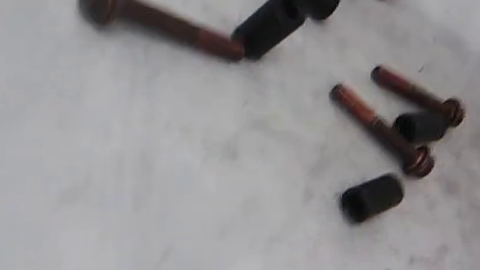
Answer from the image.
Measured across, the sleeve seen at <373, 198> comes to 1.7 cm.
